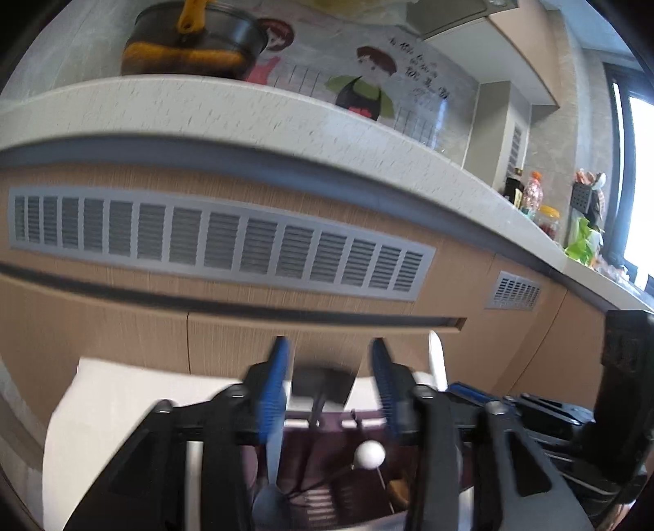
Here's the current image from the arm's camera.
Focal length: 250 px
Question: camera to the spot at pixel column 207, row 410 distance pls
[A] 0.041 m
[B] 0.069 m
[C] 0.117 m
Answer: [B] 0.069 m

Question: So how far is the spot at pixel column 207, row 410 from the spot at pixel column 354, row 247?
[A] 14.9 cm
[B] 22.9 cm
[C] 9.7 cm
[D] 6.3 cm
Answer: [B] 22.9 cm

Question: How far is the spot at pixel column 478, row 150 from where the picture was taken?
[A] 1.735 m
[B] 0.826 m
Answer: [B] 0.826 m

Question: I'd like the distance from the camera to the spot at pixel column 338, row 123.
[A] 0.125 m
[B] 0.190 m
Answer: [B] 0.190 m

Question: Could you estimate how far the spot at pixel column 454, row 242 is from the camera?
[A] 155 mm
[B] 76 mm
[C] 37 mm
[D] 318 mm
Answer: [D] 318 mm

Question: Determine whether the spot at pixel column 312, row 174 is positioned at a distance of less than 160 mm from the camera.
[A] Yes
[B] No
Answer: [B] No

